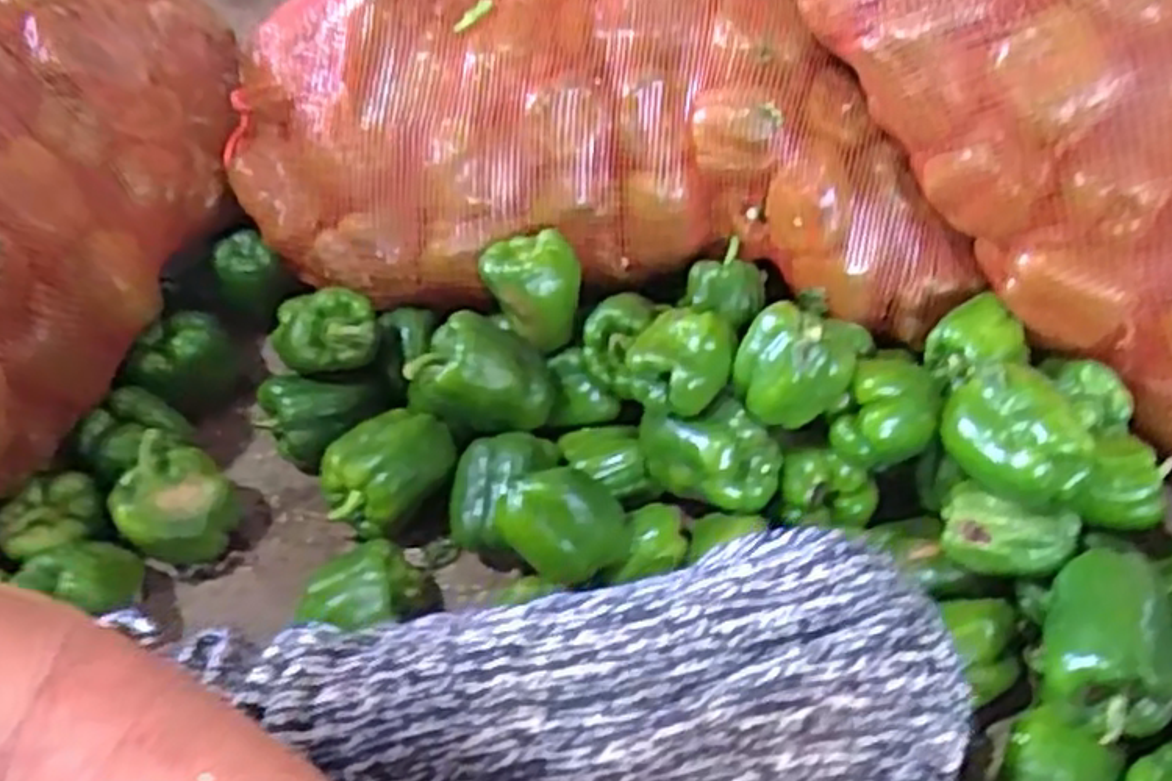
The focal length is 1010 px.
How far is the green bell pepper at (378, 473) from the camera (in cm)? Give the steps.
Endpoints: (331, 520), (435, 417)
True span ~ 12.2 cm
Apparent span = sqrt((435 - 331)**2 + (520 - 417)**2) = 146 px
Depth = focal length * true span / apparent span = 1010 * 12.2 / 146 = 84.4 cm
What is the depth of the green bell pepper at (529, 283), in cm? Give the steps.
Endpoints: (504, 239), (569, 342)
True span ~ 10.7 cm
Apparent span = sqrt((569 - 504)**2 + (342 - 239)**2) = 122 px
Depth = focal length * true span / apparent span = 1010 * 10.7 / 122 = 88.6 cm
